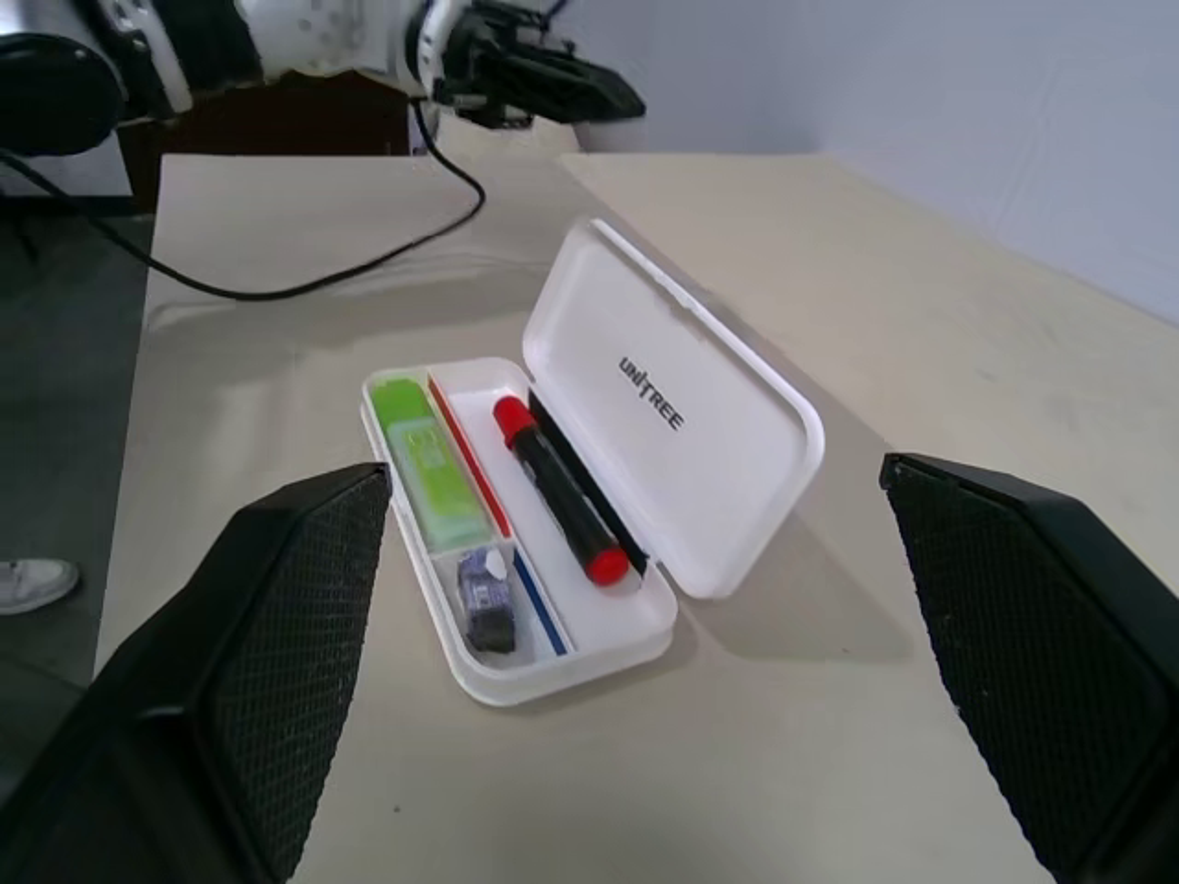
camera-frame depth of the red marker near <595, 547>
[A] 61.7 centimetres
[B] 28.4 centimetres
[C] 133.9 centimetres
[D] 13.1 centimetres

B

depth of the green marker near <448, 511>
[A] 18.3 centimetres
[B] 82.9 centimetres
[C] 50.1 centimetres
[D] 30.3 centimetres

D

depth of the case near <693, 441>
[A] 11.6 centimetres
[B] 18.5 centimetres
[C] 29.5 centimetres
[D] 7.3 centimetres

C

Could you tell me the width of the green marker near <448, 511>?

2.4 centimetres

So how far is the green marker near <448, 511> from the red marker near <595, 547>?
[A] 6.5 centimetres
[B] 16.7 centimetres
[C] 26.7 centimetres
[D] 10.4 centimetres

A

